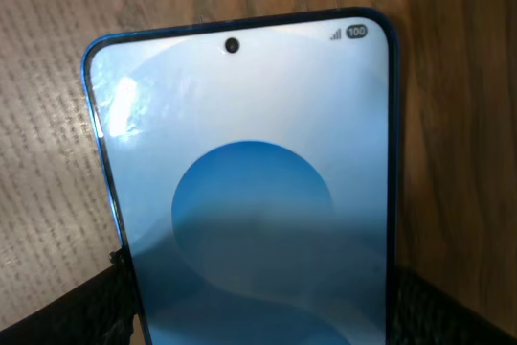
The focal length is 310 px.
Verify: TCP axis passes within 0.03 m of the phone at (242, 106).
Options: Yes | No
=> No
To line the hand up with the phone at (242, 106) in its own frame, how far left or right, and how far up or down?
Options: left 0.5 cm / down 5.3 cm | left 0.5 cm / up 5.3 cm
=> left 0.5 cm / up 5.3 cm
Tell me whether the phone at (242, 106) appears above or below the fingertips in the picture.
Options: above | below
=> above
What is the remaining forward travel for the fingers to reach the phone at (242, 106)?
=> 0.7 cm.
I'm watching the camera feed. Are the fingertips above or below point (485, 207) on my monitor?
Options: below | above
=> below
